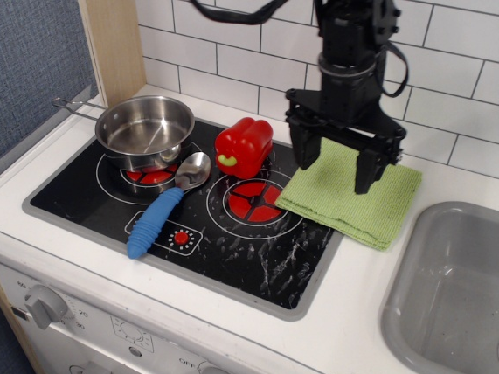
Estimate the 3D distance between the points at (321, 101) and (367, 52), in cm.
5.2
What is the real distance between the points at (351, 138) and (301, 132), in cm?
4.3
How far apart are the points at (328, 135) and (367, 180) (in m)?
0.049
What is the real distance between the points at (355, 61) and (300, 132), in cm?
8.6
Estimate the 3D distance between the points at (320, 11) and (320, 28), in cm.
1.4
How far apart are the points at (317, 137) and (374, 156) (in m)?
0.075
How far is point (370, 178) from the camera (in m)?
0.415
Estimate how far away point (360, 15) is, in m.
0.351
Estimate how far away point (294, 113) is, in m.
0.437
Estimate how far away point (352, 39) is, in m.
0.353
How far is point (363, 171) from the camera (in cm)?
41.4
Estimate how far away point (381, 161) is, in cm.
40.6
